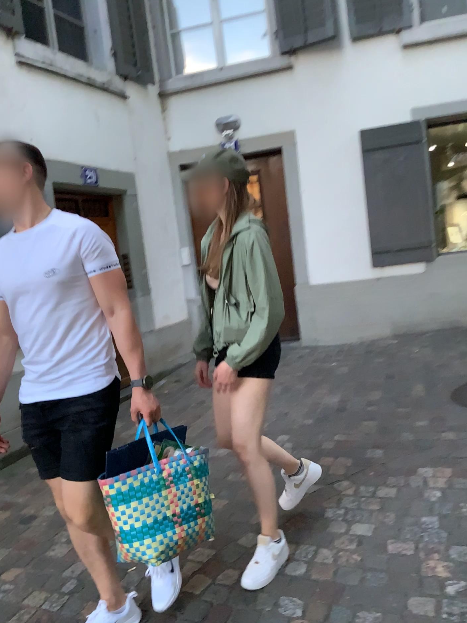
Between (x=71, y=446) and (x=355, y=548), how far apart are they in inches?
48.7

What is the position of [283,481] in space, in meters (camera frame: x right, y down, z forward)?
(0.24, 0.81, 2.53)

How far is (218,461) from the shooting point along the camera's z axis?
210 cm

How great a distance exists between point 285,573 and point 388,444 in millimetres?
1234

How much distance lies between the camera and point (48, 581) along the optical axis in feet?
7.50

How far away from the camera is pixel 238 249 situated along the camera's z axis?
6.54 feet

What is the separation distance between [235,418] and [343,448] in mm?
1291

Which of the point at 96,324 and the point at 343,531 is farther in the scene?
the point at 343,531

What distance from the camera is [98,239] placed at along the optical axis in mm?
1785

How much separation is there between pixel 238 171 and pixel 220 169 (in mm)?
68

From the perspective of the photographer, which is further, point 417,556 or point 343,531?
point 343,531

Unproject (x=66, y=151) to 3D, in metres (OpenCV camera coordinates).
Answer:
(-1.38, -1.32, 4.38)

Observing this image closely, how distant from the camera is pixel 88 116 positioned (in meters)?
4.63

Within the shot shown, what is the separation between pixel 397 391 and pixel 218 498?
82.0 inches

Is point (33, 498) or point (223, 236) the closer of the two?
point (223, 236)

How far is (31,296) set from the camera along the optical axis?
5.86ft

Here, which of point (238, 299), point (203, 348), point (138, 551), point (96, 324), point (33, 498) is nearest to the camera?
point (138, 551)

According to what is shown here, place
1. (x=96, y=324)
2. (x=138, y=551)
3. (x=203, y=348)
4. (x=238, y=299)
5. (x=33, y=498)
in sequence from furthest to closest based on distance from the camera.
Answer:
(x=33, y=498)
(x=203, y=348)
(x=238, y=299)
(x=96, y=324)
(x=138, y=551)

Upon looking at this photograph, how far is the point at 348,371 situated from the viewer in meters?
4.55

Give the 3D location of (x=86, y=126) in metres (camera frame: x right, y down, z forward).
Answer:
(-1.28, -1.60, 4.59)

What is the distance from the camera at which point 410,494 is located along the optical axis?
254 cm

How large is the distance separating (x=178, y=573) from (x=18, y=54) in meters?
3.82

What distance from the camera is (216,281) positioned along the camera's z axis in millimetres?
2137
